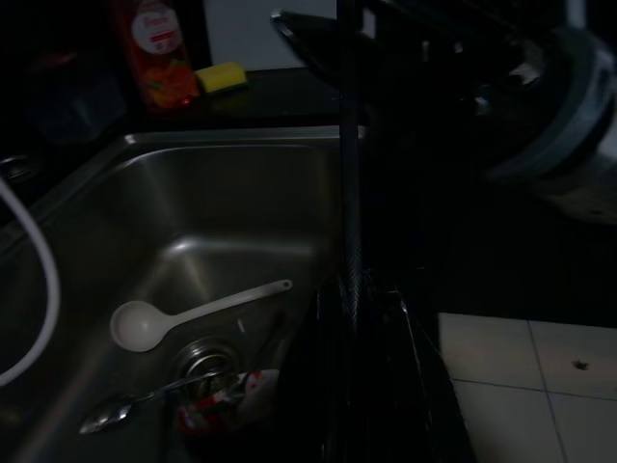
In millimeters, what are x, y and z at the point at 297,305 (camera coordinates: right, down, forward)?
(-24, 110, 566)

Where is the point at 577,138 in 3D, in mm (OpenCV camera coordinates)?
(107, -37, 155)

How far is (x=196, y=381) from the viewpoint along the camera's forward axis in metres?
0.48

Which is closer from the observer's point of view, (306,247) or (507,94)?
(507,94)

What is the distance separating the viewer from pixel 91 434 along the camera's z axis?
44.1cm

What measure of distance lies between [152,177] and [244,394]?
36.5 centimetres

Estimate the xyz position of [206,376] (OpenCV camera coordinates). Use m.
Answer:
(-0.135, 0.185, 0.485)

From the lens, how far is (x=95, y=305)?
518 millimetres

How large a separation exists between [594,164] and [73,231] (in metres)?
0.53

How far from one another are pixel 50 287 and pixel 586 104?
0.50 m

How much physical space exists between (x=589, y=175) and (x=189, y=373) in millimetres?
476

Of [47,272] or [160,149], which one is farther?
[160,149]

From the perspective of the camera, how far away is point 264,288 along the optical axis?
1.920 feet

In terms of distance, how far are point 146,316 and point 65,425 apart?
15.2cm

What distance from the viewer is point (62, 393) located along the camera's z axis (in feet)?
1.50

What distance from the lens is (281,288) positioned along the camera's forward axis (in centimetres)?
58.5

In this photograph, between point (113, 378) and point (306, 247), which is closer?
point (113, 378)

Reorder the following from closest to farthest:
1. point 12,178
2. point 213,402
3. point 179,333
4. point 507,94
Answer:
1. point 507,94
2. point 213,402
3. point 12,178
4. point 179,333

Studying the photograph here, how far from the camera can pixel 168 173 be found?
1.932 feet

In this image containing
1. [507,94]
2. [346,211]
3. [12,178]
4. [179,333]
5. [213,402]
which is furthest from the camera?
[179,333]

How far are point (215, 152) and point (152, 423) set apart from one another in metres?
0.36

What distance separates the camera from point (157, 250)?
625 mm

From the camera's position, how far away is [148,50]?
55.2cm
